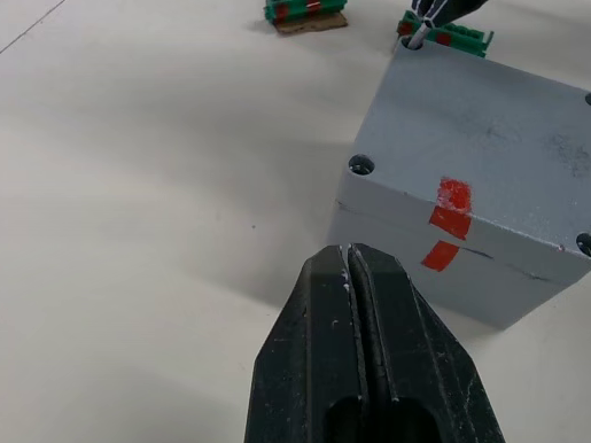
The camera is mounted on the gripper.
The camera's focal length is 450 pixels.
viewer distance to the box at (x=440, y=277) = 6 in
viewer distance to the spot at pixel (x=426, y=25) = 6 in
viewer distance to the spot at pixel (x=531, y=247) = 5 in
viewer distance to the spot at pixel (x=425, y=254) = 6 in
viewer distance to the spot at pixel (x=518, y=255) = 5 in
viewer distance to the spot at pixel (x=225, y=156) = 8 in
